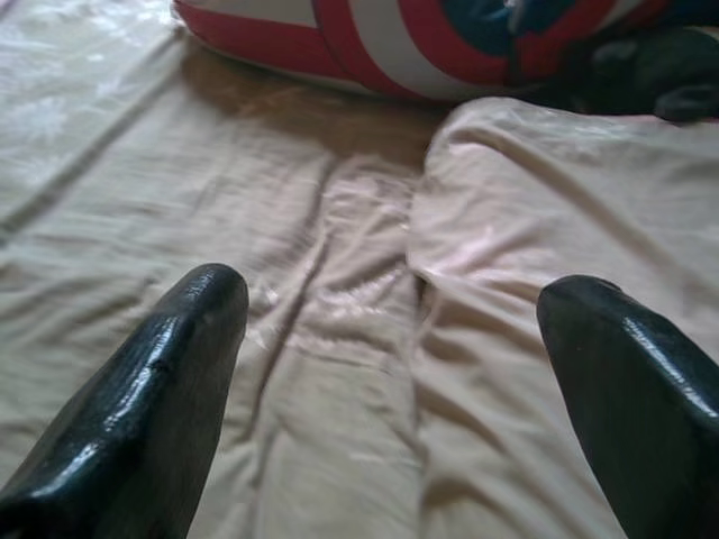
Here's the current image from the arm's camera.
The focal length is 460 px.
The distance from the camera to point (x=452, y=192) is 0.459 meters.
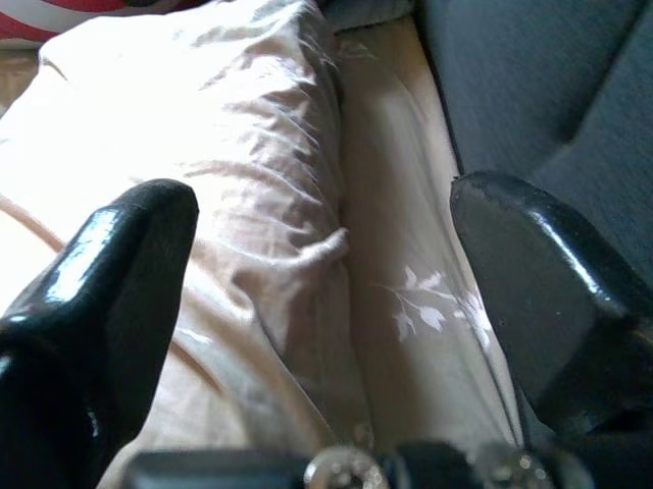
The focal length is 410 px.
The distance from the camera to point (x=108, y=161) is 0.341 meters.
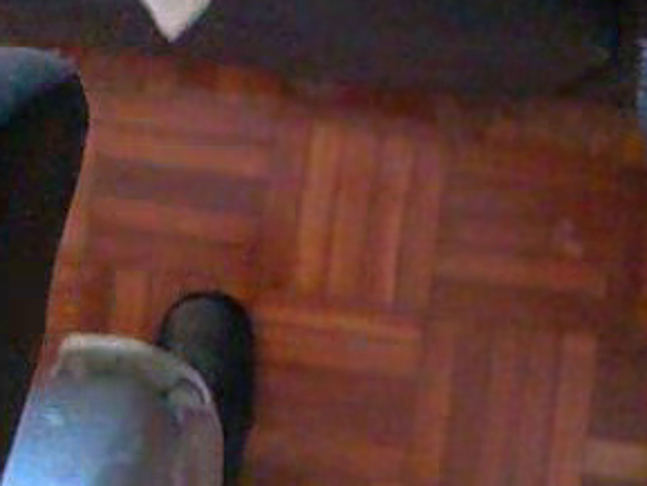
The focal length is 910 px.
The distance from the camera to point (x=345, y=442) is 0.668 meters.
